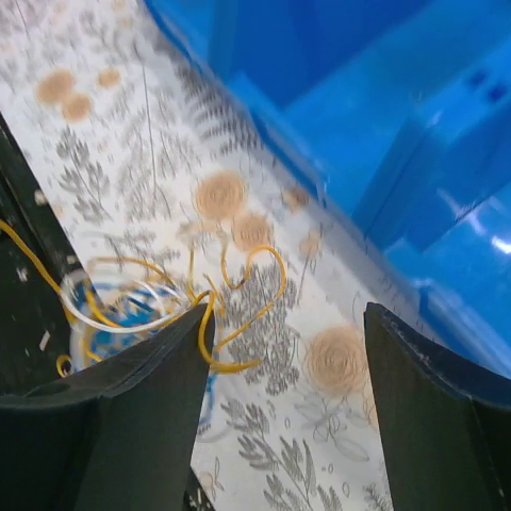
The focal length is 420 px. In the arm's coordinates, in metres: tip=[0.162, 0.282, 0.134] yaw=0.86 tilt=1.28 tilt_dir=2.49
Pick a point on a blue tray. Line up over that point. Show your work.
Blue tray: at (458, 128)
Where the gripper would land: (326, 364)
Offset right in the image ≈ 0.069 m
Offset up in the image ≈ 0.072 m
Image right, in the arm's axes = (cos(yaw), sin(yaw)) = (cos(0.86), sin(0.86)) = (0.652, 0.758)
Image up, in the arm's axes = (-sin(yaw), cos(yaw)) = (-0.758, 0.652)
Move = offset right * image right + offset up * image up = 0.069 * (0.652, 0.758) + 0.072 * (-0.758, 0.652) = (-0.010, 0.099) m
New position = tip + move = (0.162, 0.282) + (-0.010, 0.099) = (0.152, 0.381) m
Length of the move = sqrt((-0.010)^2 + 0.099^2) = 0.100 m
Lined up before moving (within 0.02 m)? 0.100 >= 0.02, so no
